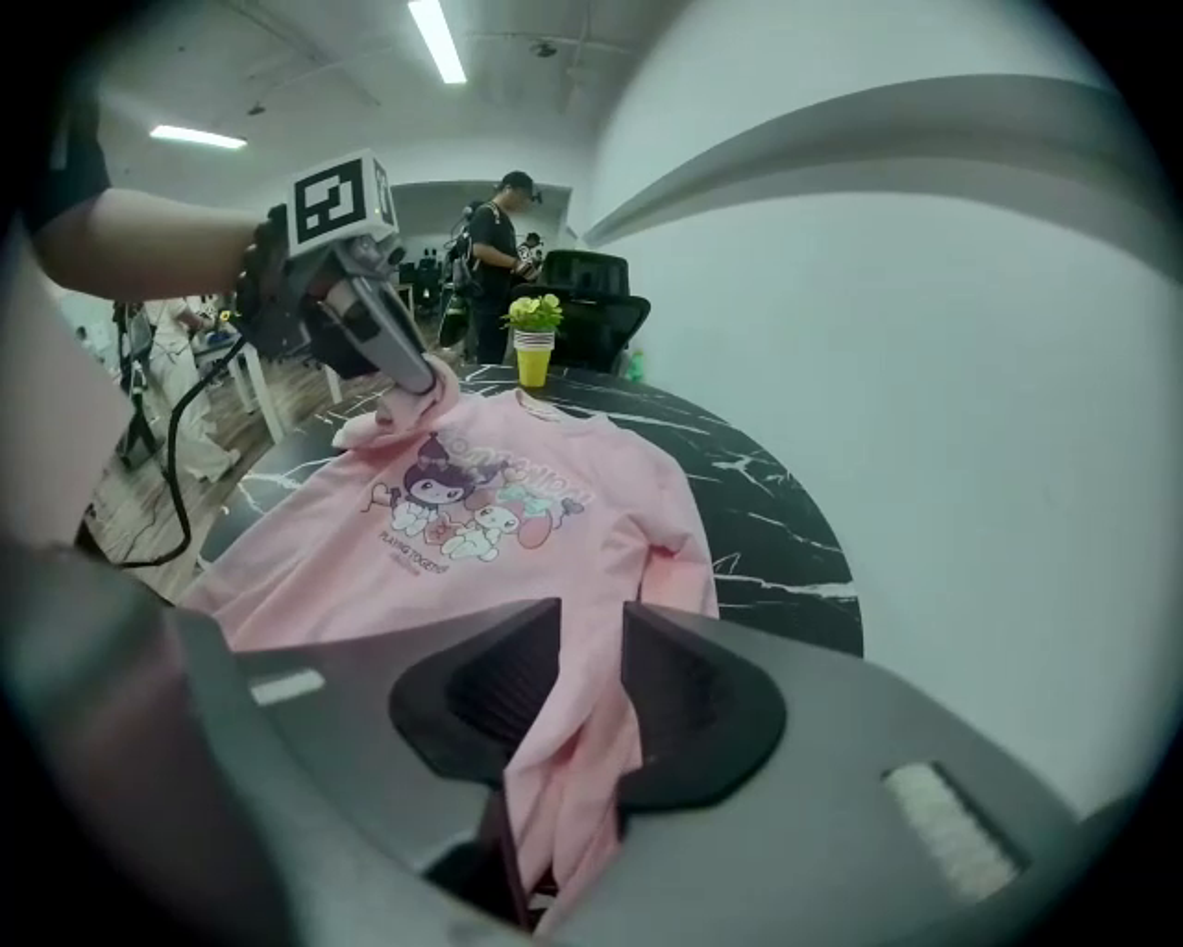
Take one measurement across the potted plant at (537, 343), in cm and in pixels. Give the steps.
True size ≈ 16.2 cm
Endpoints: (530, 298), (544, 384)
Size in pixels = sqrt((544 - 530)^2 + (384 - 298)^2) = 87 px
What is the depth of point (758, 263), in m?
0.71
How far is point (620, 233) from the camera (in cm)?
198.7
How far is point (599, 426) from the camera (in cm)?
37.7
